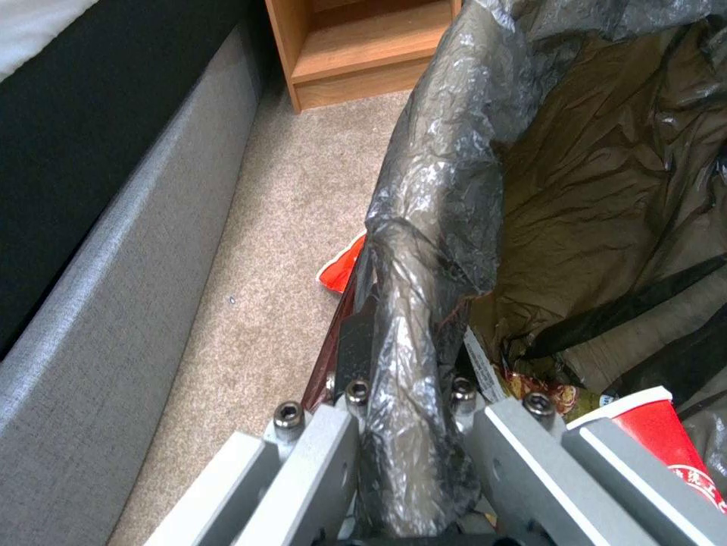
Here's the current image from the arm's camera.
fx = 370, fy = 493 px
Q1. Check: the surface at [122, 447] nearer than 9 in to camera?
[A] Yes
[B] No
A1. [B] No

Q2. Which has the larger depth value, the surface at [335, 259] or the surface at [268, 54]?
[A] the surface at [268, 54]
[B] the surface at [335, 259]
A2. [A] the surface at [268, 54]

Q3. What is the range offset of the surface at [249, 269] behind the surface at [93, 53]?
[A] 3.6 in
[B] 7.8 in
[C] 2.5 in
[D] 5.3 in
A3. [B] 7.8 in

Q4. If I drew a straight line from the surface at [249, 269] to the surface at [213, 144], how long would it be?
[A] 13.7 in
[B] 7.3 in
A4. [B] 7.3 in

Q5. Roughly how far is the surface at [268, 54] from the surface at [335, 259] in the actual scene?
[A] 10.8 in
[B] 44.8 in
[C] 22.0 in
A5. [C] 22.0 in

